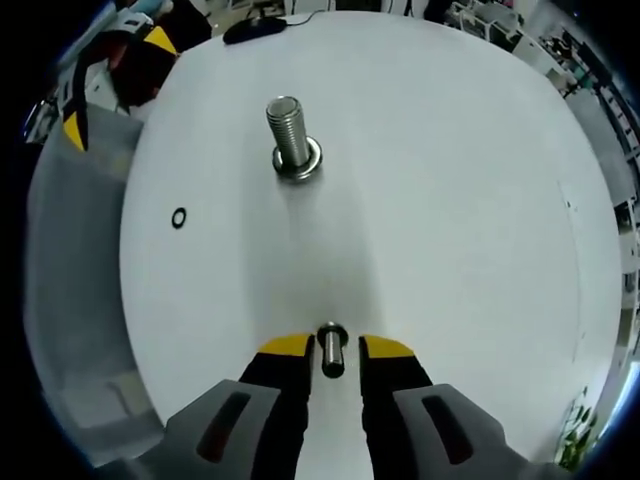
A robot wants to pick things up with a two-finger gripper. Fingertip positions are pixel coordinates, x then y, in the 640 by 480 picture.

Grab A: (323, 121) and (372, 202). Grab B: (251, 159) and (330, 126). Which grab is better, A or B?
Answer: B

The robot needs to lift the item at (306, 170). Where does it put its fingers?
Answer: [[259, 151], [324, 133]]

